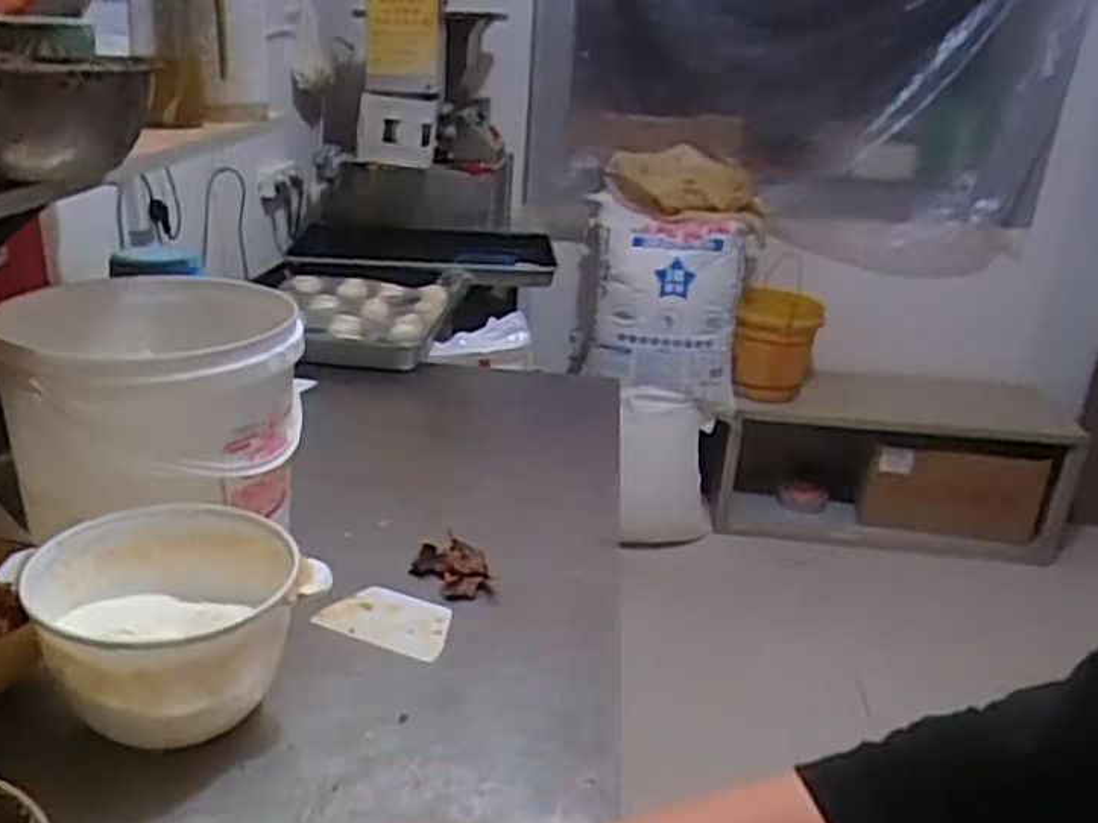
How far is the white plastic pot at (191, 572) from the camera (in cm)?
68.5
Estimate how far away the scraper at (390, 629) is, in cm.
81.9
